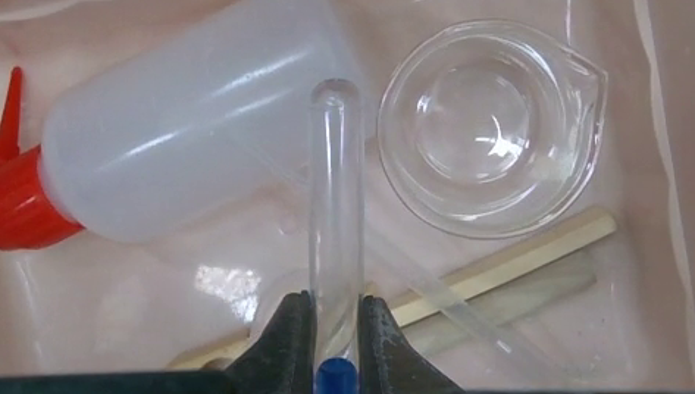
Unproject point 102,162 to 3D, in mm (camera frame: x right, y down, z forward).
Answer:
(-78, -11, 201)

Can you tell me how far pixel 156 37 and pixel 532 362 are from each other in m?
0.19

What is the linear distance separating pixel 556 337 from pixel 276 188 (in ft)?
0.39

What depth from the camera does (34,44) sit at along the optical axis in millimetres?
247

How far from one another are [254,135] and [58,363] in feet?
0.49

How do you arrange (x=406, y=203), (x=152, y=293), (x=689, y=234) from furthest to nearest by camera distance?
(x=152, y=293) → (x=406, y=203) → (x=689, y=234)

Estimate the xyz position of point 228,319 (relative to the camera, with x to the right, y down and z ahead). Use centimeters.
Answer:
(-4.7, 4.9, 25.8)

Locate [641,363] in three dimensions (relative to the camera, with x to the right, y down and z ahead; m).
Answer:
(0.108, 0.061, 0.237)

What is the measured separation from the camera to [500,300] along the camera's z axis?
242 millimetres

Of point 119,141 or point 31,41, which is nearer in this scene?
point 119,141

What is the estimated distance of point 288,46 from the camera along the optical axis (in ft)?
0.61

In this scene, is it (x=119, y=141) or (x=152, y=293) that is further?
(x=152, y=293)

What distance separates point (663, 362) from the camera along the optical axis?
0.23 metres

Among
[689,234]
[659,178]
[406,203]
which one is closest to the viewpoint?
[689,234]

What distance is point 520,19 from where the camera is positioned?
0.746 feet

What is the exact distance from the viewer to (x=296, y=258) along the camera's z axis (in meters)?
0.25

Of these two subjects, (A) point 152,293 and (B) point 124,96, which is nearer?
(B) point 124,96

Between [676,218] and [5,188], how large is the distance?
22.3 centimetres

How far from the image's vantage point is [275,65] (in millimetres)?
188

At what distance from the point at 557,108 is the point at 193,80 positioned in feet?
0.42

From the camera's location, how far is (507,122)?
0.762 ft

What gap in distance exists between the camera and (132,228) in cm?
21.1

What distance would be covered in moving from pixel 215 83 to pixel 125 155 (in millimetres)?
37
